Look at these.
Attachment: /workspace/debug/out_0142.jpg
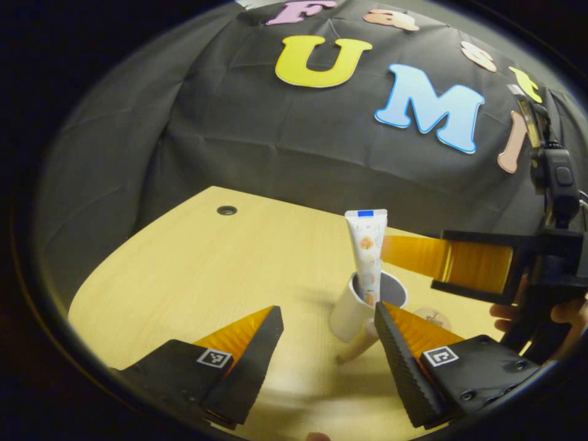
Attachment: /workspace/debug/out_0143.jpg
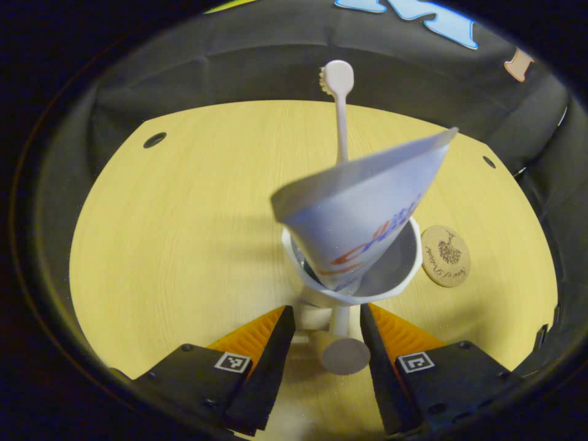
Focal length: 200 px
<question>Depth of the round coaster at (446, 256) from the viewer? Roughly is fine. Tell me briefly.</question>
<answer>Close to 227 mm.</answer>
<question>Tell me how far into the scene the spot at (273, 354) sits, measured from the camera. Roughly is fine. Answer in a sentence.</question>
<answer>I'd say 75 mm.</answer>
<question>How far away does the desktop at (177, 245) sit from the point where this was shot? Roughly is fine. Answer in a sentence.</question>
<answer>It's 234 mm away.</answer>
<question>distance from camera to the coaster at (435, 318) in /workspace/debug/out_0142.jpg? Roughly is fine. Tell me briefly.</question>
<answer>Looks like 287 mm.</answer>
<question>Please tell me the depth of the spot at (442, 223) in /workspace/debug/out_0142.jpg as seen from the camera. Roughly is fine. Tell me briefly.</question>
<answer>Estimated at 607 mm.</answer>
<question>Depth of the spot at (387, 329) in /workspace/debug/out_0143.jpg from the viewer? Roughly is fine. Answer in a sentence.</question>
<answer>The depth is 87 mm.</answer>
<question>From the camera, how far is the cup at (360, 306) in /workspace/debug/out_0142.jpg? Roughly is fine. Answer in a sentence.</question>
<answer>I'd say 214 mm.</answer>
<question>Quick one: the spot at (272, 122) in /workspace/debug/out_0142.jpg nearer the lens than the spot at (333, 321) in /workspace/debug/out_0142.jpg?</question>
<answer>No.</answer>
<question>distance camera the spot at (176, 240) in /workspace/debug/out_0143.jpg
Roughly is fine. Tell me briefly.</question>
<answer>Looks like 238 mm.</answer>
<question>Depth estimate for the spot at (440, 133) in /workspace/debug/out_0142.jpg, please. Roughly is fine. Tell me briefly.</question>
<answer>Looks like 462 mm.</answer>
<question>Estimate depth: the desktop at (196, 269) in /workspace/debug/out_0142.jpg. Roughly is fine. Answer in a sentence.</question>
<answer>It's about 357 mm away.</answer>
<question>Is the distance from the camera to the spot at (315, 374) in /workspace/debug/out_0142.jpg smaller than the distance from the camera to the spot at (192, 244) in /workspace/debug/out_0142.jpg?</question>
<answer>Yes.</answer>
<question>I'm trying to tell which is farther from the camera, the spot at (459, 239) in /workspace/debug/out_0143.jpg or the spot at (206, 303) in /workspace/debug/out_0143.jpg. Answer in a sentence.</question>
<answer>The spot at (459, 239) in /workspace/debug/out_0143.jpg, it's more distant.</answer>
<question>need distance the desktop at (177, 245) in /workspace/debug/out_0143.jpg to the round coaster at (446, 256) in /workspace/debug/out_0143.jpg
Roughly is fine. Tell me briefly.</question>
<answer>Straight line: 392 mm.</answer>
